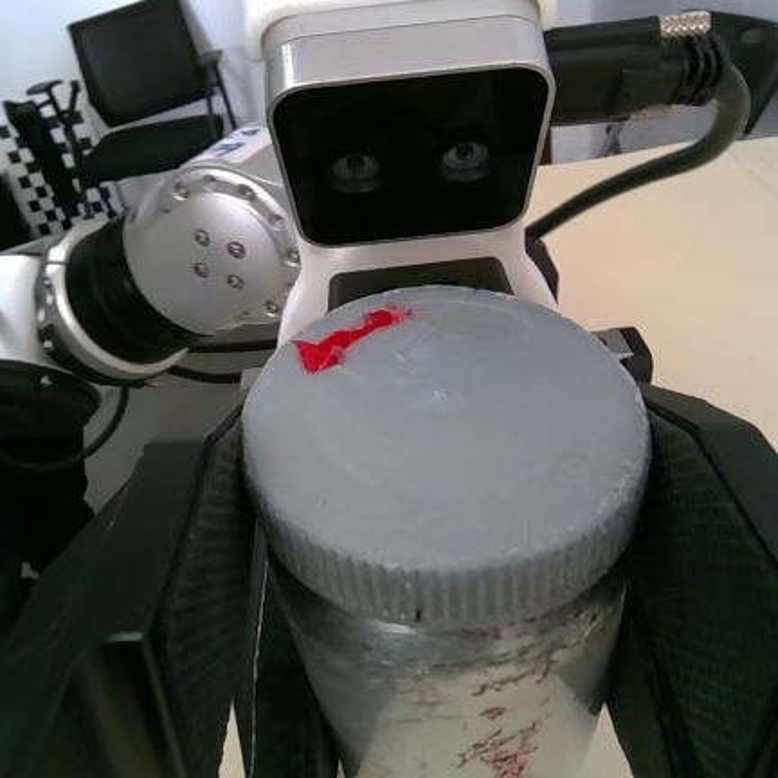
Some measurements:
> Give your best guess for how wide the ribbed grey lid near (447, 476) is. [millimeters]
43 millimeters
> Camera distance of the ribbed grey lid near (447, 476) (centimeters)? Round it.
7 centimeters
